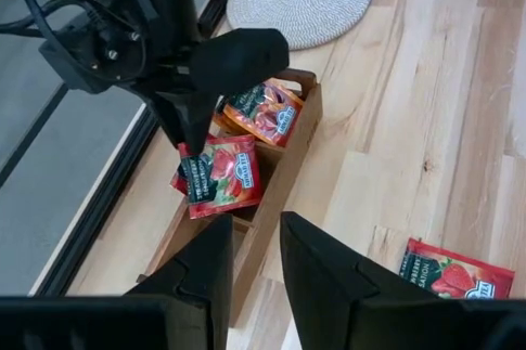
1. Lateral offset, tool tip to the red strawberry sachet seen at (447, 273) (m)?
I'd say 0.166m to the right.
2. The red strawberry sachet seen at (447, 273): still ahead of the fingertips after they advance 0.22m in the direction they face?
No.
3. Compute the lateral displacement of the wooden tray seen at (281, 160) from the center of the fingertips. (in m)
0.039m to the right, more or less.
4. Please tell me the depth of the wooden tray seen at (281, 160) as seen from the camera. (in m)
Maybe 0.320m.
